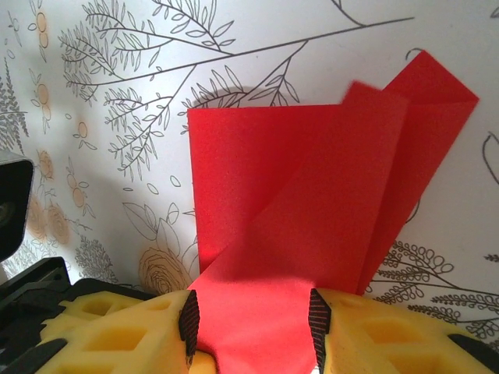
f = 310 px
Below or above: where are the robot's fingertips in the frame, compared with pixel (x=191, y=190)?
below
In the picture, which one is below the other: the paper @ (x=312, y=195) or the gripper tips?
the gripper tips
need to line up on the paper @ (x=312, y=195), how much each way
right by 2 centimetres, up by 3 centimetres
